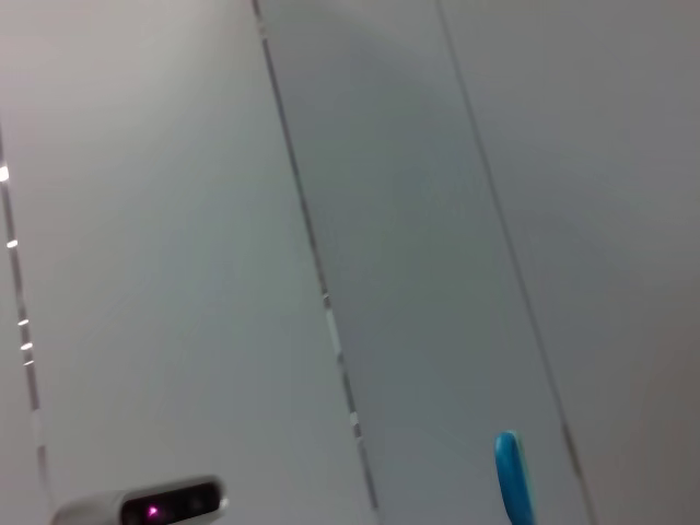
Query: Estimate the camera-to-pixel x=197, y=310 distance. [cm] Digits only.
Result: 90
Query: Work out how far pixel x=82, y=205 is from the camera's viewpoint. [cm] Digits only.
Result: 86
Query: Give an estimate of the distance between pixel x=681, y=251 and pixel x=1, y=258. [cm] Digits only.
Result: 73
